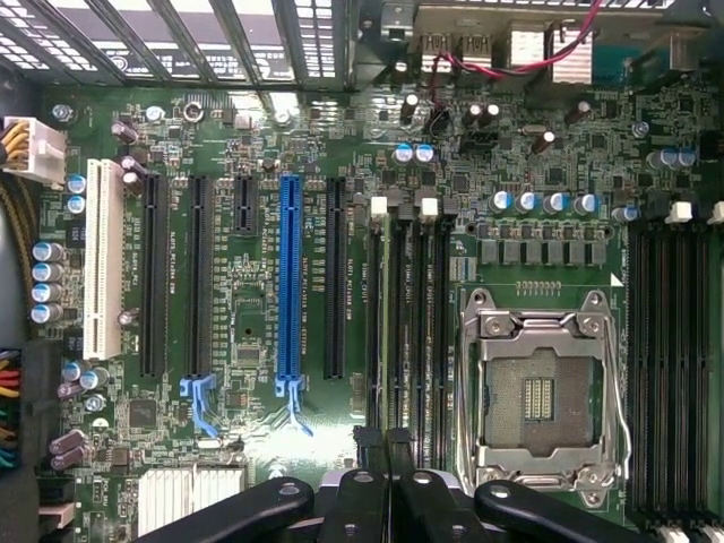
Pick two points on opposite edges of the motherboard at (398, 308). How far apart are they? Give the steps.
True size ≈ 31.0 cm
Opposite edges: (35, 316), (707, 303)
Apparent size = √((707 - 35)² + (316 - 303)²) = 672 px
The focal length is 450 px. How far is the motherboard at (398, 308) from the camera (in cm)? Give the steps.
Depth = focal length × true size / apparent size = 450 × 31.0 / 672 = 20.8 cm
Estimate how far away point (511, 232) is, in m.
0.21
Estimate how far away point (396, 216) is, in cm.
20.4
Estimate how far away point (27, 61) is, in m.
0.18
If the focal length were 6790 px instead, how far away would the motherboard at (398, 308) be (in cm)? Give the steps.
Depth = focal length × true size / apparent size = 6790 × 31.0 / 672 = 313.2 cm
